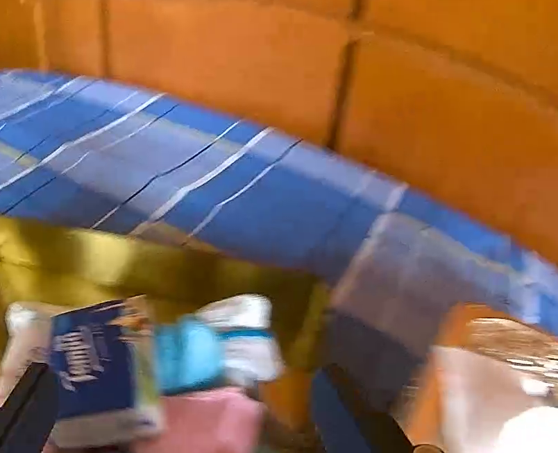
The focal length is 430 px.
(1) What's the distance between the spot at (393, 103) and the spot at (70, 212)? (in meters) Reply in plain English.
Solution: Straight line: 0.355 metres.
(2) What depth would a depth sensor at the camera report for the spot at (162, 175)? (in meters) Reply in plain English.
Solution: Depth: 0.416 metres.
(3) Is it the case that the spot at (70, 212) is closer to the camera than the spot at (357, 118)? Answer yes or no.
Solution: Yes.
